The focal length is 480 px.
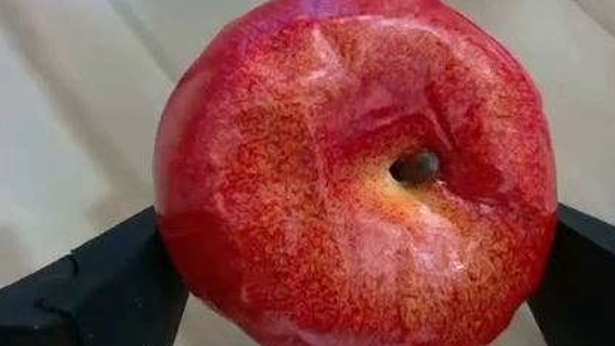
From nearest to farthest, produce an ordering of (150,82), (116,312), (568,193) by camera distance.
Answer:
(116,312) → (568,193) → (150,82)

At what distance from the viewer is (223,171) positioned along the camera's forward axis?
0.074m

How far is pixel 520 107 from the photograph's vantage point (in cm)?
7.9

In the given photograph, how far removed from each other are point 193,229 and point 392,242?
0.102 feet

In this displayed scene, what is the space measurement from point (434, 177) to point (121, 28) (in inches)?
5.98

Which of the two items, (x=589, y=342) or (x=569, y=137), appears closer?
(x=589, y=342)

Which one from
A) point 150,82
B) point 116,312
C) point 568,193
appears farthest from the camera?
point 150,82

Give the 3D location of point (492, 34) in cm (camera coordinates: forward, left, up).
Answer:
(16.1, -6.3, 4.7)

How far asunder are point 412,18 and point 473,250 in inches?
1.53

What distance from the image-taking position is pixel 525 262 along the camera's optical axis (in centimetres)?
7.9

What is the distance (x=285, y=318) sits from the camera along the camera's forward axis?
0.075m

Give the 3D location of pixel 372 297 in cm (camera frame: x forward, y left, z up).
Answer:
(7.4, -1.0, -1.9)

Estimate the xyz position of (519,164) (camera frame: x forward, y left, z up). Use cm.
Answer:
(7.8, -3.4, 0.1)

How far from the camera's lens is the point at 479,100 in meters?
0.077

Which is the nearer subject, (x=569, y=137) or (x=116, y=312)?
(x=116, y=312)

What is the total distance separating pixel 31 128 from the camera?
19.2 cm

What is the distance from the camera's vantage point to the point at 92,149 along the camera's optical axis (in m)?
0.187

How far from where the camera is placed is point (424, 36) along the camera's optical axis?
0.078 meters

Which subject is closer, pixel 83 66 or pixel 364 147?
pixel 364 147

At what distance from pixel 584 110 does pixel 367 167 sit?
0.376 ft

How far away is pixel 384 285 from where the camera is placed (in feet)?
0.244

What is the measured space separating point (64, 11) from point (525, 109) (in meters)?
0.182
